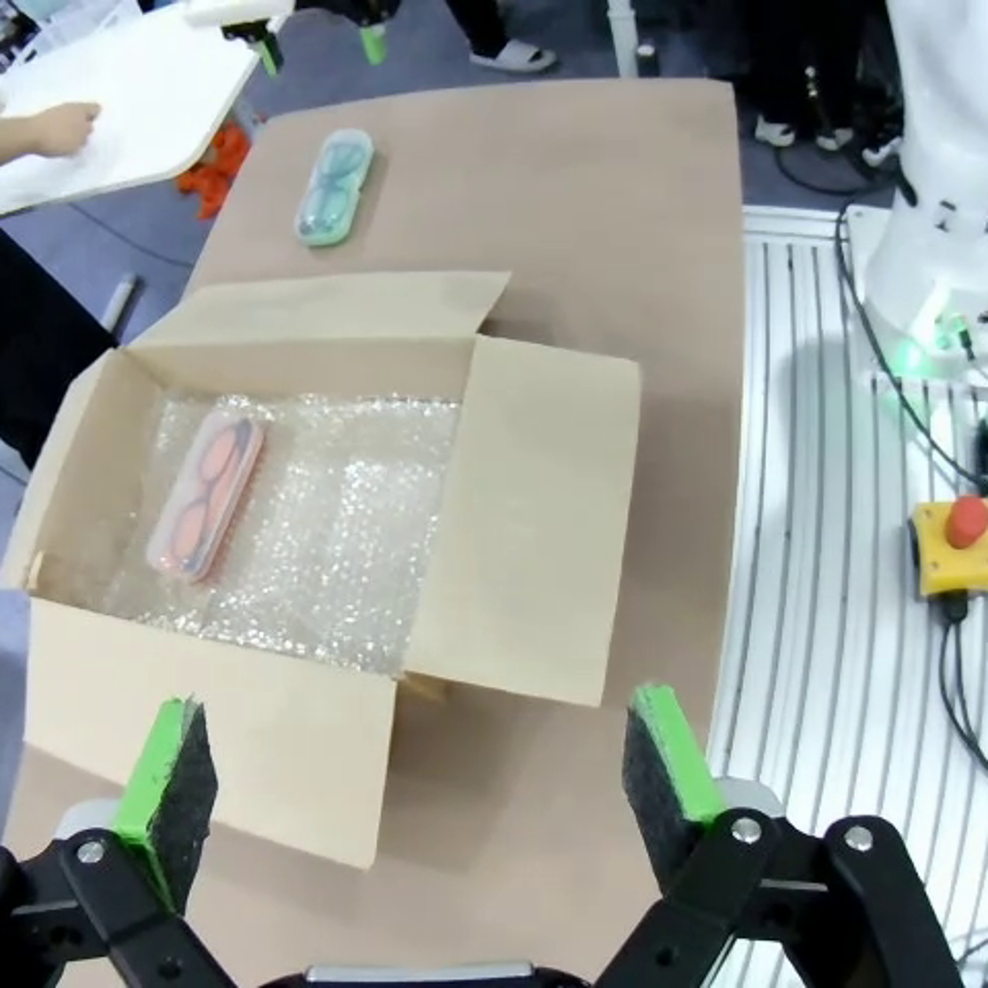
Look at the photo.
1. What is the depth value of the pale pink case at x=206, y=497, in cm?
64.5 centimeters.
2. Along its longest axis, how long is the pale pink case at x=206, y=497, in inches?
6.1 inches.
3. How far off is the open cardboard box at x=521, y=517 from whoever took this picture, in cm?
47.1 centimeters.
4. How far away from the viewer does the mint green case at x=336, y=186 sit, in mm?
766 millimeters.
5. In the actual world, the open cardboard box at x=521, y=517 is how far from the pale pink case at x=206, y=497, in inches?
12.0 inches.
